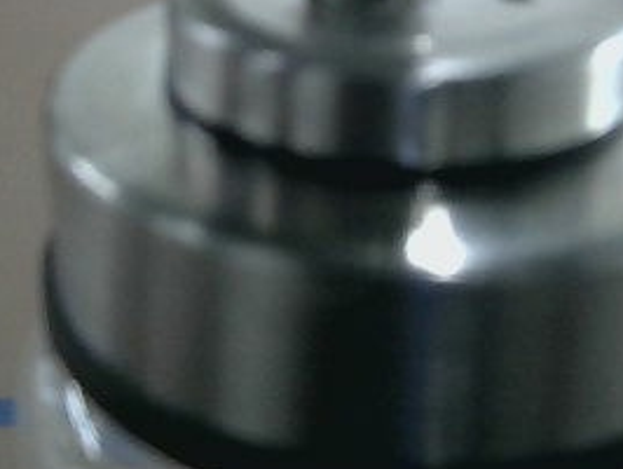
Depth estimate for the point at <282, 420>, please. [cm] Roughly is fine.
The point at <282, 420> lies at roughly 22 cm from the camera.
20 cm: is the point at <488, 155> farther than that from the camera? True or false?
True.
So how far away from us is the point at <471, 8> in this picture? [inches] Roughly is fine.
Measured from the camera, the point at <471, 8> is 11 in away.
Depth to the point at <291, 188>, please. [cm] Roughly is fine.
Along the camera's viewing axis, the point at <291, 188> is 23 cm out.
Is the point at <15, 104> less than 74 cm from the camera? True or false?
True.
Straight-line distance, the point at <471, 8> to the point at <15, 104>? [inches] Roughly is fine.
A string stretched from the point at <471, 8> to the point at <15, 104> would measure 9 in.
